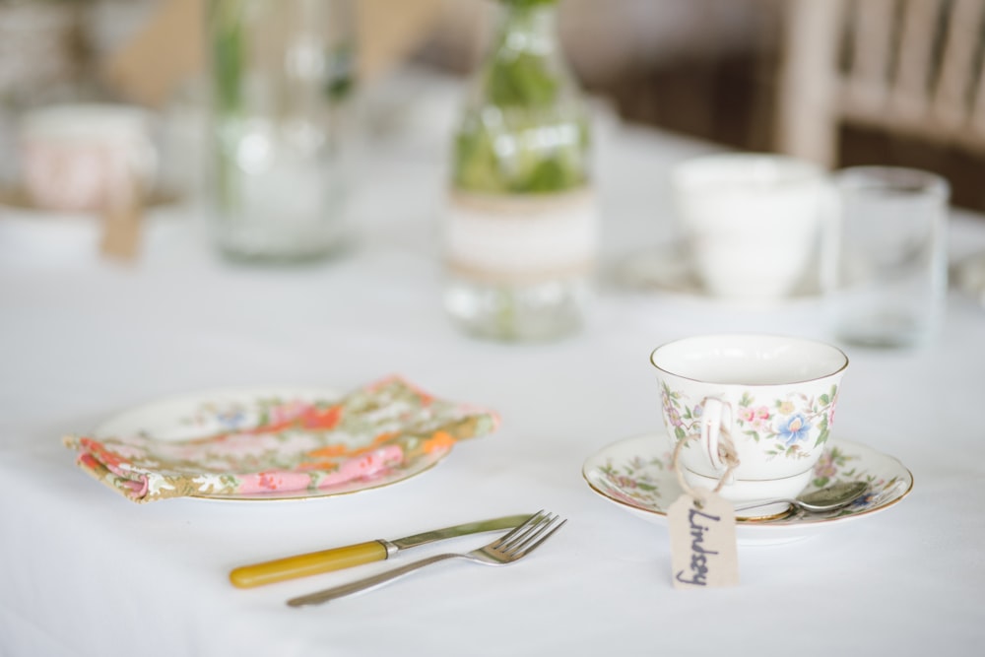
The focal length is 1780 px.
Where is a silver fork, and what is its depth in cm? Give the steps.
Position in the image: (479, 556)
Endpoints: (290, 605), (565, 520)
Span in the image = √((565 - 290)² + (605 - 520)²) = 288 px
Real span ≈ 11.9 cm
Distance = focal length × real span / span in the image = 1780 × 11.9 / 288 = 73.5 cm
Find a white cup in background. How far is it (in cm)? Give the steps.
Position in the image: (750, 222)
Endpoints: (706, 157), (793, 291)
Span in the image = √((793 - 706)² + (291 - 157)²) = 160 px
Real span ≈ 9.2 cm
Distance = focal length × real span / span in the image = 1780 × 9.2 / 160 = 102.3 cm
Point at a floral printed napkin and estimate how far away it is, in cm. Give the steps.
Position in the image: (289, 445)
Endpoints: (88, 472), (495, 416)
Span in the image = √((495 - 88)² + (472 - 416)²) = 411 px
Real span ≈ 18.8 cm
Distance = focal length × real span / span in the image = 1780 × 18.8 / 411 = 81.4 cm
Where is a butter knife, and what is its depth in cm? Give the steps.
Position in the image: (357, 555)
Endpoints: (229, 578), (528, 516)
Span in the image = √((528 - 229)² + (578 - 516)²) = 305 px
Real span ≈ 12.2 cm
Distance = focal length × real span / span in the image = 1780 × 12.2 / 305 = 71.2 cm
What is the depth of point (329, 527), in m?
0.75
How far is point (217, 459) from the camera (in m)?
0.81
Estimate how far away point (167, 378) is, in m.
0.95
